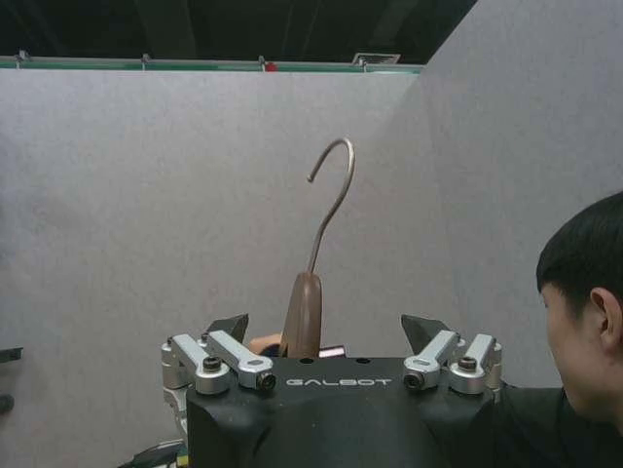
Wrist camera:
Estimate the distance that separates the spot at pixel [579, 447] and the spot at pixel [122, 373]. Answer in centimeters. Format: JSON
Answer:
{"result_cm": 114}
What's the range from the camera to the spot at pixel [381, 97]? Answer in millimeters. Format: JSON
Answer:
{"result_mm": 1462}
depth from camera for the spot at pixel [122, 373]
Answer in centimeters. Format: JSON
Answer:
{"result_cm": 105}
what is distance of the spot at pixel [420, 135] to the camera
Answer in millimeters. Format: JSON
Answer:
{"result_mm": 1470}
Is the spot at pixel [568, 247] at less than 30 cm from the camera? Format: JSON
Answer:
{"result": false}
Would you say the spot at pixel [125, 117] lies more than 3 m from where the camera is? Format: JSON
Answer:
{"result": false}
